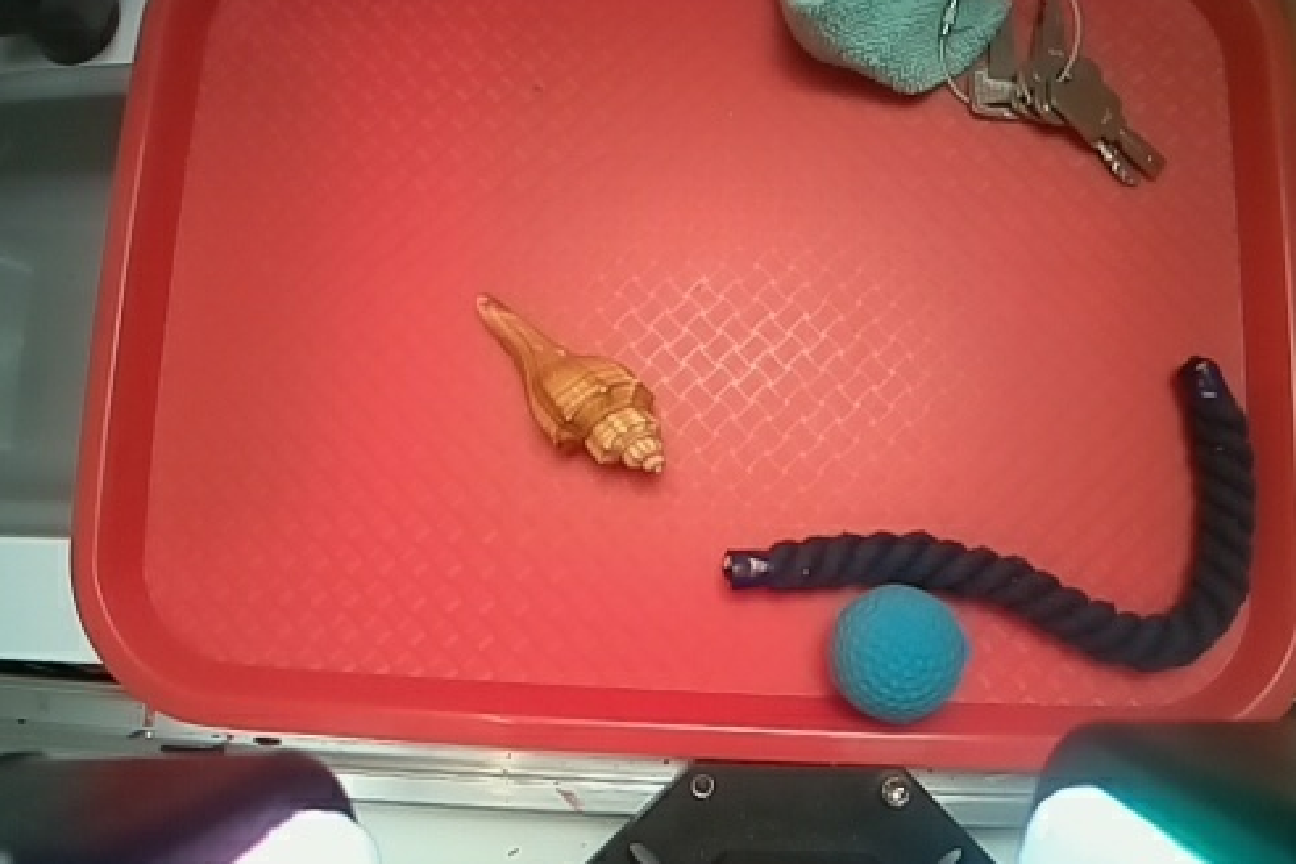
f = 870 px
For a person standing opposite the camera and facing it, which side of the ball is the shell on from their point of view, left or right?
Right
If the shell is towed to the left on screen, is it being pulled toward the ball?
No
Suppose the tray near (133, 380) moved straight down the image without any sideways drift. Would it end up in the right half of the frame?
No
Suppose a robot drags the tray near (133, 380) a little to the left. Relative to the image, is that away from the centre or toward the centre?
Away from the centre
